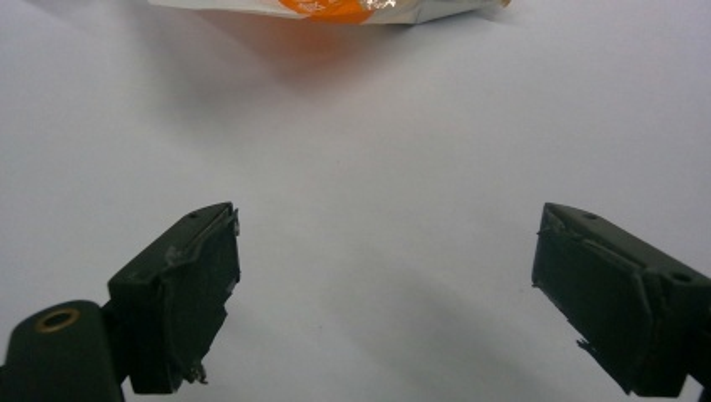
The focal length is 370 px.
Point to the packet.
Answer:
[336,9]

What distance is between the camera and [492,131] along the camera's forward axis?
17.5cm

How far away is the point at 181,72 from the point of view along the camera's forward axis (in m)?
0.196

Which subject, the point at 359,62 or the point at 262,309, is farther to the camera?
the point at 359,62

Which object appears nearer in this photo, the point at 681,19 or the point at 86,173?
the point at 86,173

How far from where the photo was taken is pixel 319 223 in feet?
0.493

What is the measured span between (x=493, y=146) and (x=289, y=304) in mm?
115

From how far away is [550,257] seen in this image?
0.285 ft

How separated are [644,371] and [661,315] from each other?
0.036 feet

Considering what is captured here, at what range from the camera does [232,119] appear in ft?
0.586

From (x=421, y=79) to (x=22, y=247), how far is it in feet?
0.638

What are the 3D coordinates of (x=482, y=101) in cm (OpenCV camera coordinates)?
(6.5, -5.0, 18.5)

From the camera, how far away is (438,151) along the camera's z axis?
0.169 meters

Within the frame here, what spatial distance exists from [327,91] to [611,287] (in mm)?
153

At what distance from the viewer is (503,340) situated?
12.8 cm

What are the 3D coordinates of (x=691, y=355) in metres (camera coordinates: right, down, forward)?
(0.057, 0.026, 0.062)

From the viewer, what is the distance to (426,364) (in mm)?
124

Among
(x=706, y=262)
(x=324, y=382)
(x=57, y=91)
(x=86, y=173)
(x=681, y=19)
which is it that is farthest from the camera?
(x=681, y=19)
